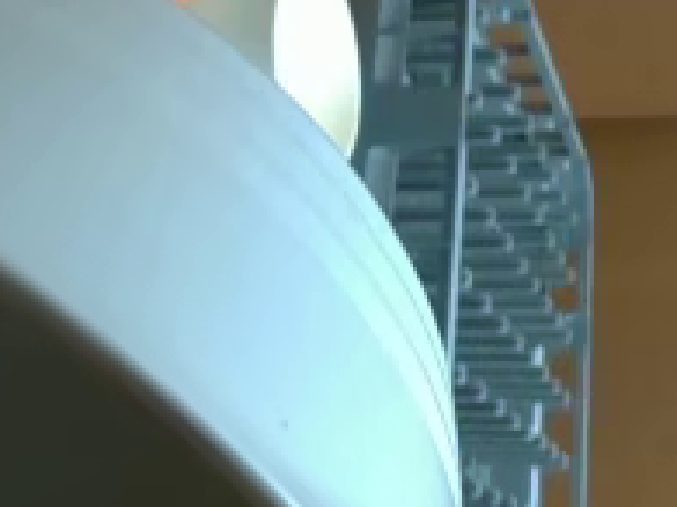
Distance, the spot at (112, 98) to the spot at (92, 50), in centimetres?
Around 0.6 centimetres, point to point.
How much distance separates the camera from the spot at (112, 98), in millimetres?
About 83 millimetres from the camera.
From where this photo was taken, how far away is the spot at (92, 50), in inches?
Roughly 3.4 inches.
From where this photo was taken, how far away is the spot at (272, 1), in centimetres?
35.8 centimetres.
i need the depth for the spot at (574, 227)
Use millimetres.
Somewhere near 1007 millimetres.
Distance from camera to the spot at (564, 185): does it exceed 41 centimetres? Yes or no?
yes
